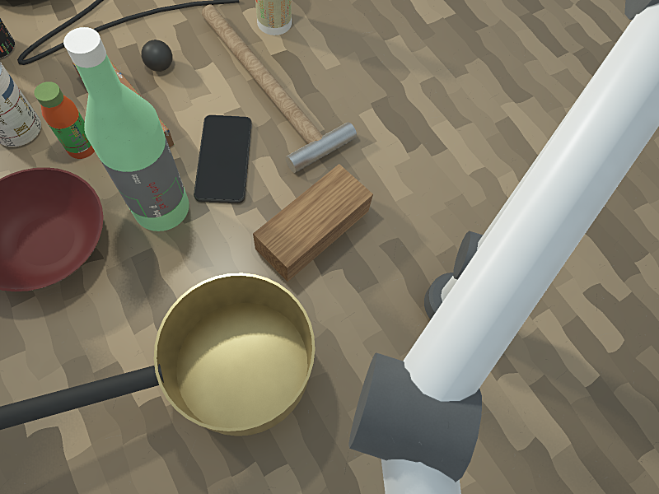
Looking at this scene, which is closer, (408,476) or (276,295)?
(408,476)

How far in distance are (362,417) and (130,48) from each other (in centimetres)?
77.7

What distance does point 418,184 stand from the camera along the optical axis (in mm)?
768

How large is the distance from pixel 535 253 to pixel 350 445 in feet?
0.453

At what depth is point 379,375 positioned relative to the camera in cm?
27.1

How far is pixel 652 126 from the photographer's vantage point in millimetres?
263

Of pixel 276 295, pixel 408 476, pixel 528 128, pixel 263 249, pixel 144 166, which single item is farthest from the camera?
pixel 528 128

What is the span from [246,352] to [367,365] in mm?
152

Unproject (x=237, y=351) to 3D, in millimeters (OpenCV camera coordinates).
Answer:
(-114, 130, 648)

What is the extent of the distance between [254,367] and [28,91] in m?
0.548

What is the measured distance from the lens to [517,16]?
0.925 m

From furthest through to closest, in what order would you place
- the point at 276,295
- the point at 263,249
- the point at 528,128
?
the point at 528,128 → the point at 263,249 → the point at 276,295

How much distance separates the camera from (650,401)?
660mm

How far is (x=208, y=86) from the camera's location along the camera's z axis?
0.817 meters

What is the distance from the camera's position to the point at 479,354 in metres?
0.266

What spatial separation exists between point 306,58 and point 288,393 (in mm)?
532

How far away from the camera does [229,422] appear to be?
0.613 metres

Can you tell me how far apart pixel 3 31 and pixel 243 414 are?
2.207 feet

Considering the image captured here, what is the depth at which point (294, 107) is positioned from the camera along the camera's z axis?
30.69 inches

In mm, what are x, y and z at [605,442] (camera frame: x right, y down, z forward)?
(335, 238, 636)

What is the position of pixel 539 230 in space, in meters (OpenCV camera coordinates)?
(0.105, -0.008, 0.262)

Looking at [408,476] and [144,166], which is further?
[144,166]
